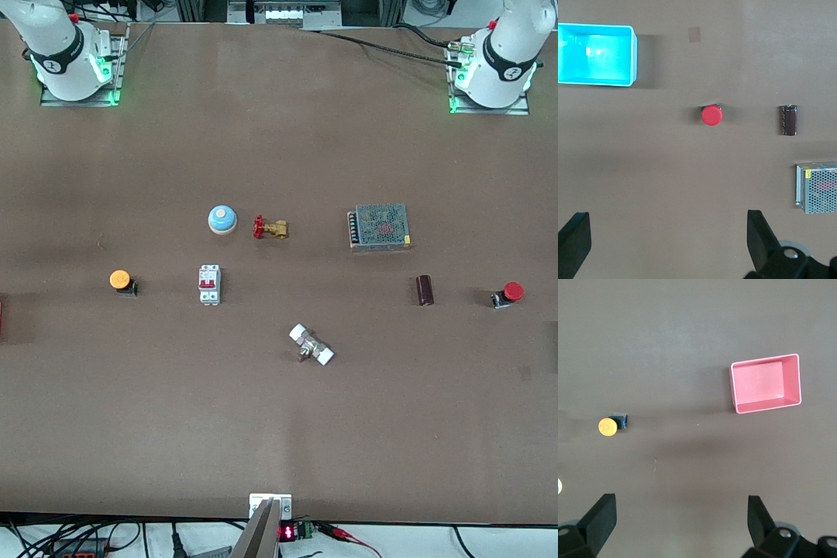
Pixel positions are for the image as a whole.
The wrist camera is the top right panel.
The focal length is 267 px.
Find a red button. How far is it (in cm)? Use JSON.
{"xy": [712, 115], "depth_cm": 49.0}
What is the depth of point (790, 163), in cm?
58.1
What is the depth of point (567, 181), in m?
0.595
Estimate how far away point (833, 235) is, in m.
0.606
